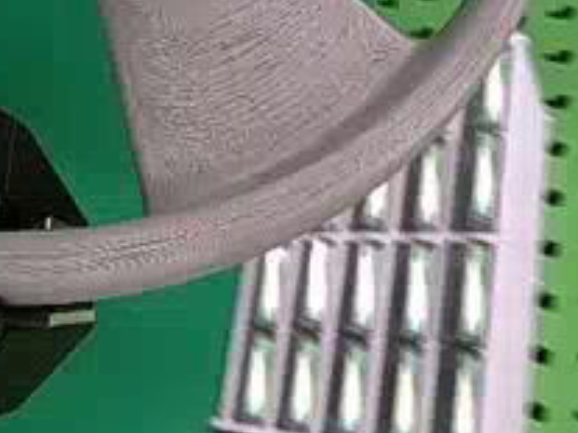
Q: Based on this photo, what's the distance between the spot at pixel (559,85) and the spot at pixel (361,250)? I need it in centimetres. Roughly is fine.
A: Somewhere around 29 cm.
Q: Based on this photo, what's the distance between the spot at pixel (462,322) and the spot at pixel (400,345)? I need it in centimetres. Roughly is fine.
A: Somewhere around 5 cm.
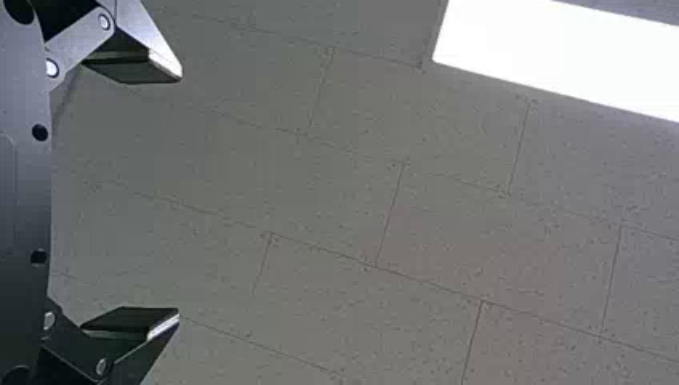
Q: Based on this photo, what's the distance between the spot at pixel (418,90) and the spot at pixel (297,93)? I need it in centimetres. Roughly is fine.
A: Somewhere around 36 cm.
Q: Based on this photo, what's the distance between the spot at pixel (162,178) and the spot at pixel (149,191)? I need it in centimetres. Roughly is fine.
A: Somewhere around 5 cm.
